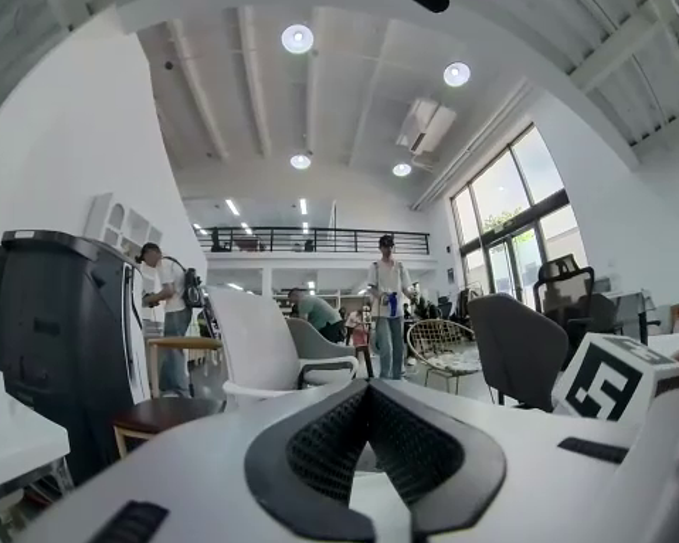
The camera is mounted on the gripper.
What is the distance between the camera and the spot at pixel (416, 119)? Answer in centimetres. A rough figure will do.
about 380 cm

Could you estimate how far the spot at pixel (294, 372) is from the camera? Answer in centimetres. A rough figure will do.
about 91 cm

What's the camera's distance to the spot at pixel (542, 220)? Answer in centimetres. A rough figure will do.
about 298 cm

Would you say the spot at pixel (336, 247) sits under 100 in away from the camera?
nope

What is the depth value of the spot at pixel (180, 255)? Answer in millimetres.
about 2906 mm

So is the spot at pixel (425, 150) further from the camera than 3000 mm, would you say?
yep

